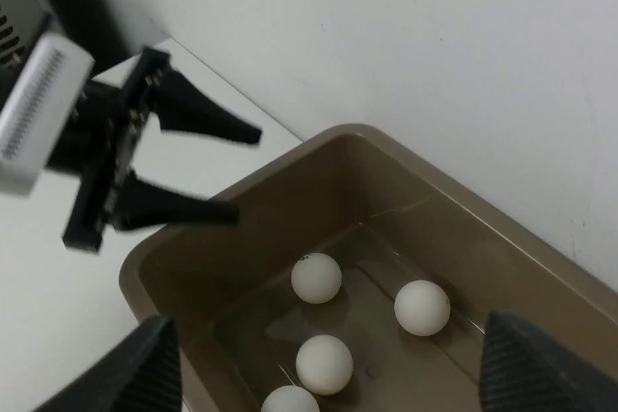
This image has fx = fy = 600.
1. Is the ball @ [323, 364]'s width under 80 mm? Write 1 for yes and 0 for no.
1
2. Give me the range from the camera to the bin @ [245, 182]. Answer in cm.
It's roughly 45.8 cm from the lens.
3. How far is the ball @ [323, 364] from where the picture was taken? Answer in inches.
Approximately 16.2 in.
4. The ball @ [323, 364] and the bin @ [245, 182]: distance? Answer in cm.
I'd say 14.8 cm.
